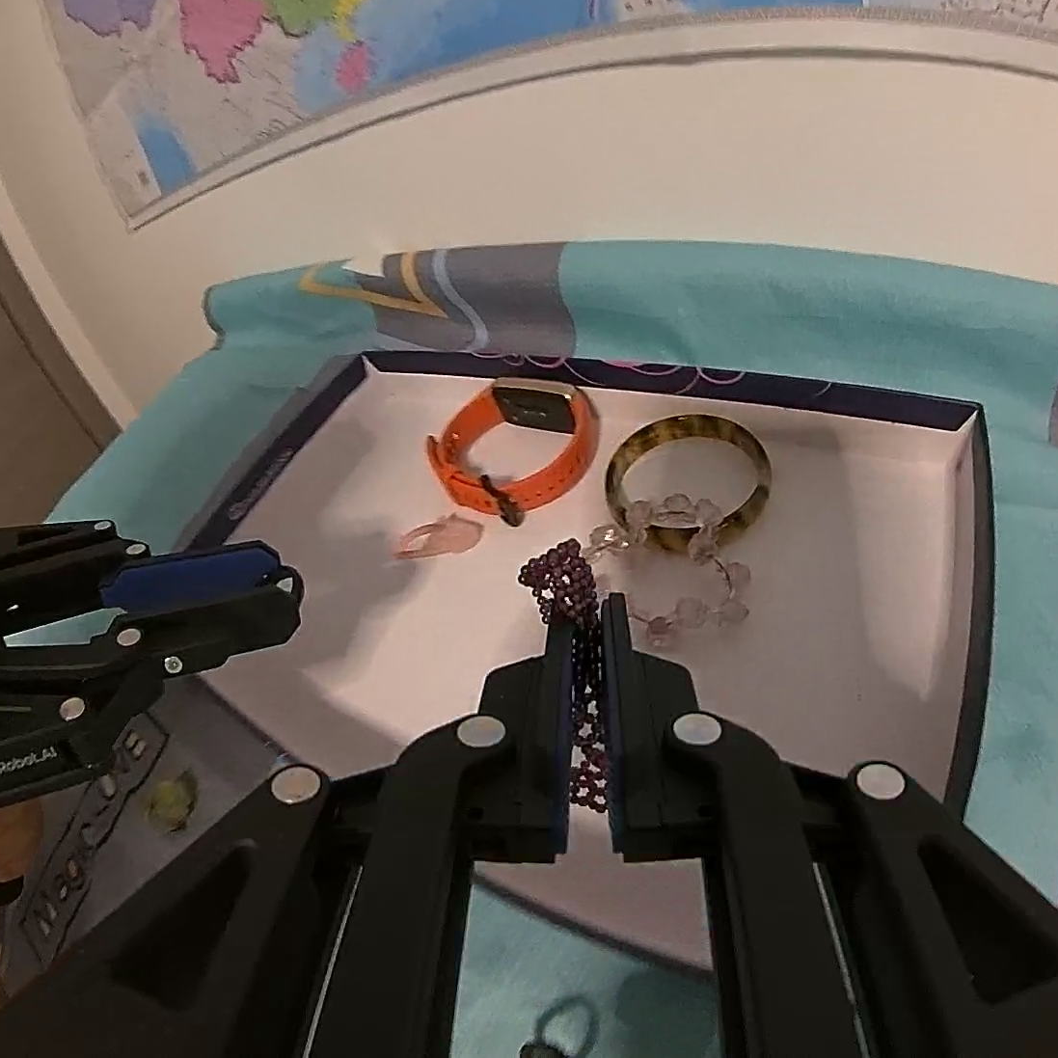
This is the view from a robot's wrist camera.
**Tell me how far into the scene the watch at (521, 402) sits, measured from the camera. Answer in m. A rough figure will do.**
0.26 m

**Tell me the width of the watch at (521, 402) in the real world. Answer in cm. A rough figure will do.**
7 cm

